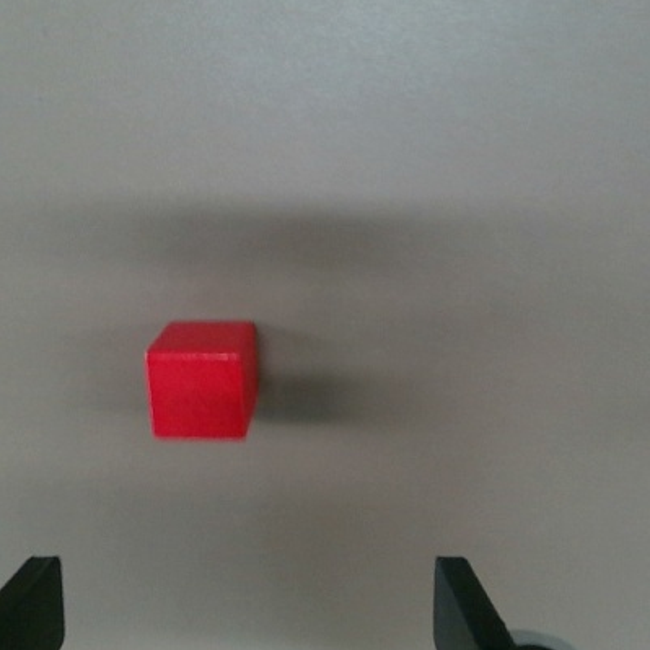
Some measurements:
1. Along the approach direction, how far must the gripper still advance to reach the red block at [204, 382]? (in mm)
It's 137 millimeters.
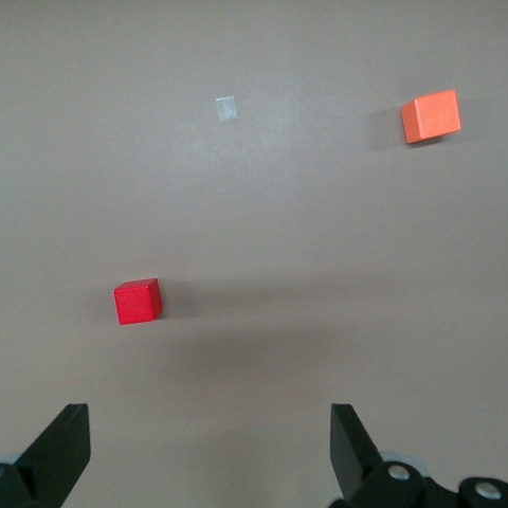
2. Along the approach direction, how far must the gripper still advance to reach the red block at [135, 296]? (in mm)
It's 359 millimeters.
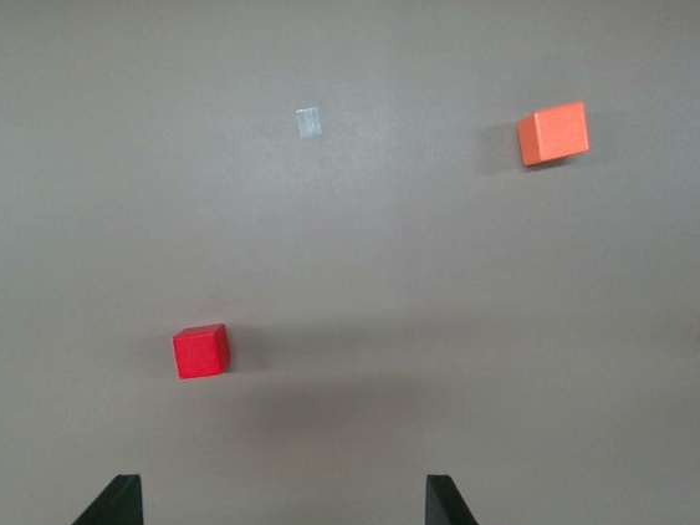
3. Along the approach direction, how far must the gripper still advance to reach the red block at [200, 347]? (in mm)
It's 353 millimeters.
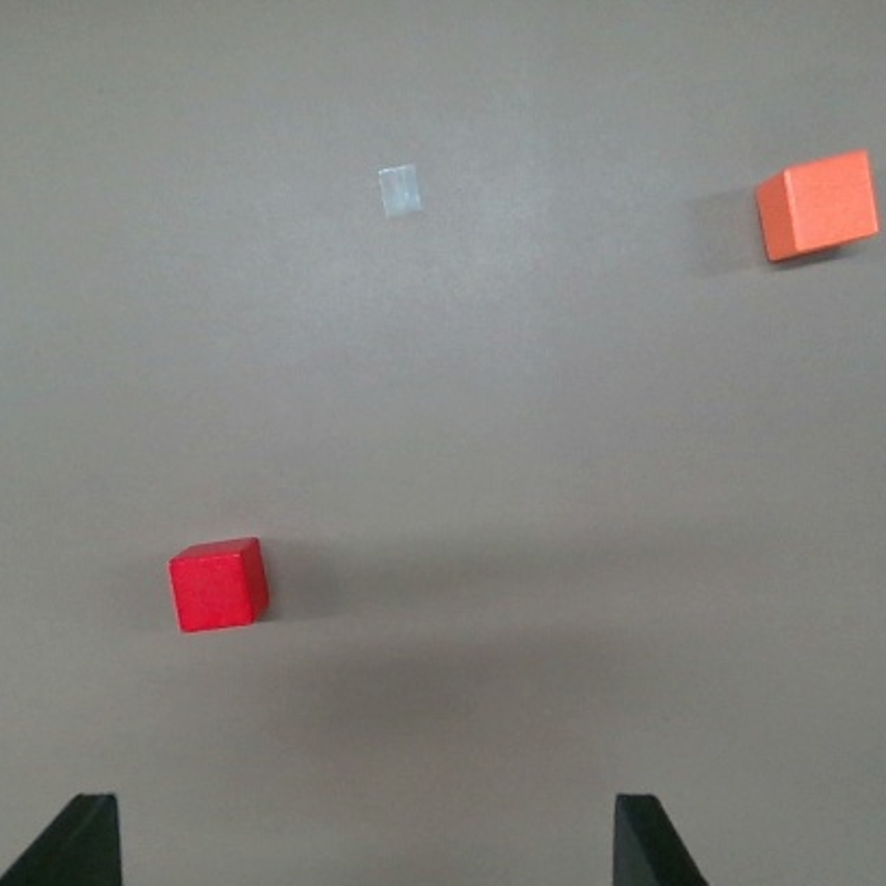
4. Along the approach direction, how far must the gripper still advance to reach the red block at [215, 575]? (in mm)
It's 359 millimeters.
